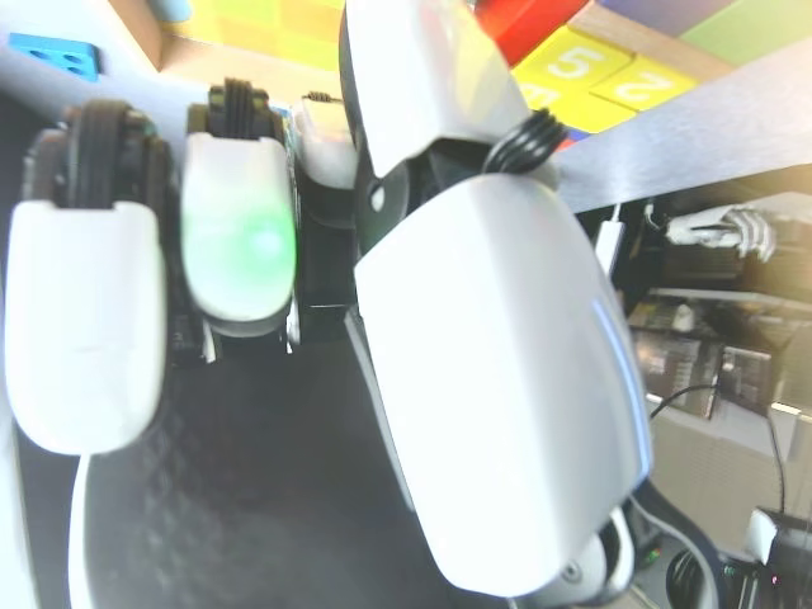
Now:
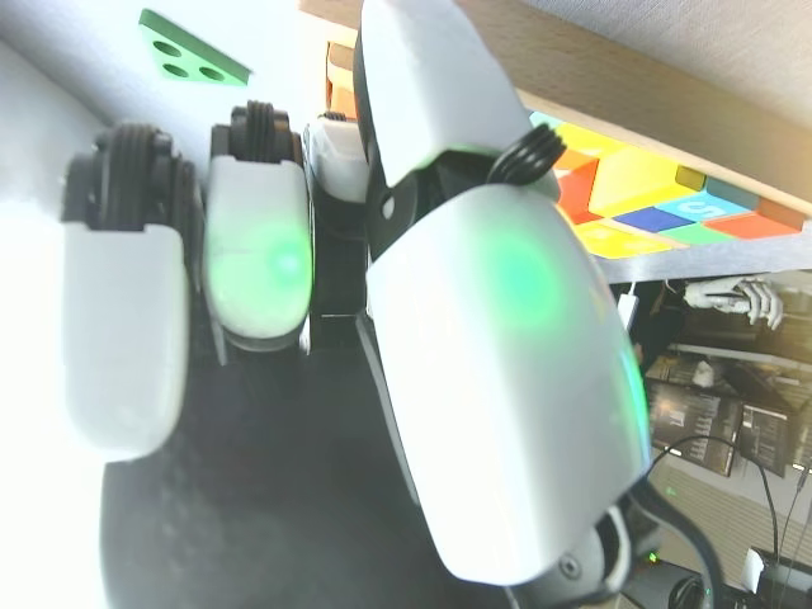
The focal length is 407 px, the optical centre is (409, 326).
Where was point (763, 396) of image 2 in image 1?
[744, 336]
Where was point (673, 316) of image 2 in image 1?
[652, 259]
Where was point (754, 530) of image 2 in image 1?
[739, 472]
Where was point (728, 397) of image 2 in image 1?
[709, 340]
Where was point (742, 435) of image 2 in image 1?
[723, 377]
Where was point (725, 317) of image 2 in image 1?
[710, 254]
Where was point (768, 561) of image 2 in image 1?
[780, 526]
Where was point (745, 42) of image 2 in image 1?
out of view
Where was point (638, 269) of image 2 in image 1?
[624, 182]
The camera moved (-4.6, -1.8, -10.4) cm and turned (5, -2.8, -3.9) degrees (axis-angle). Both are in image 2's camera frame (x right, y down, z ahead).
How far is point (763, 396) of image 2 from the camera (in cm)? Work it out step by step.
In image 1: (744, 336)
Lens distortion: too large to triangulate
Depth by eye ≈ 147.2 cm
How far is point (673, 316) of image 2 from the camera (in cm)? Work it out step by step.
In image 1: (652, 259)
Lens distortion: small
Corrected for the turn = (652, 259) rotated by (-5, 2.8, 3.9) degrees = (680, 311)
Shift in x = 680 - 673 = 7 px, too small to triangulate
Depth by eye ≈ 128.9 cm
